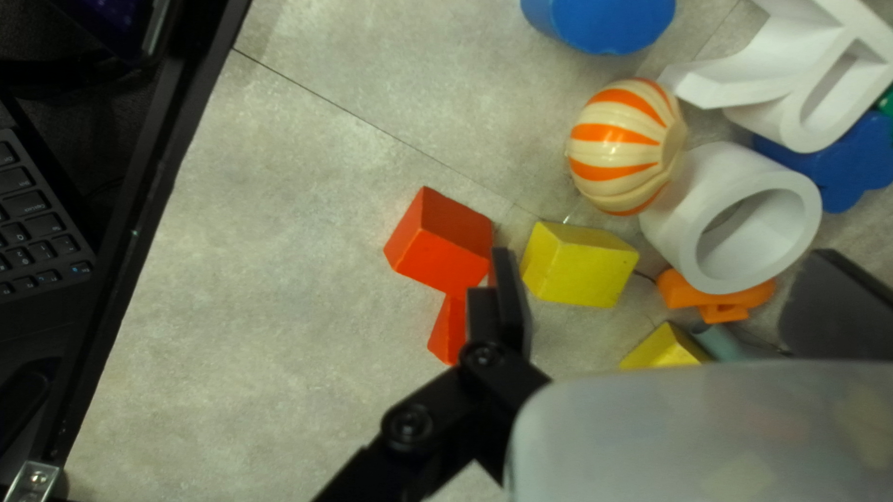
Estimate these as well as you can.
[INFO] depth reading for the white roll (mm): 251
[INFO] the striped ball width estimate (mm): 44
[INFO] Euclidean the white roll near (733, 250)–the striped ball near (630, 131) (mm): 108
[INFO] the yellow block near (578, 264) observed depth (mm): 227
